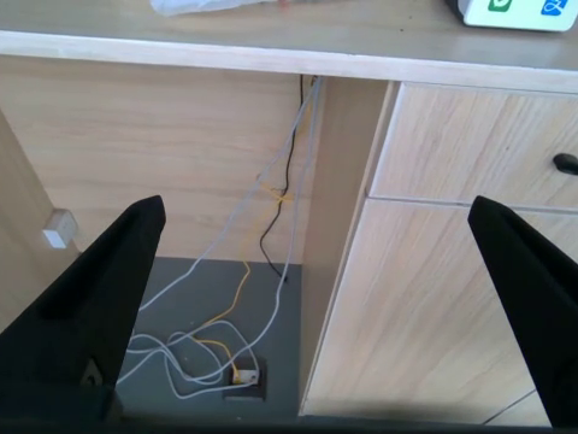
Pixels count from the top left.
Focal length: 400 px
distance camera to pixel (259, 77) (inches): 35.3
pixel (181, 387) distance from viewpoint (inches): 44.6
deeper of pixel (213, 171) and pixel (175, 18): pixel (213, 171)
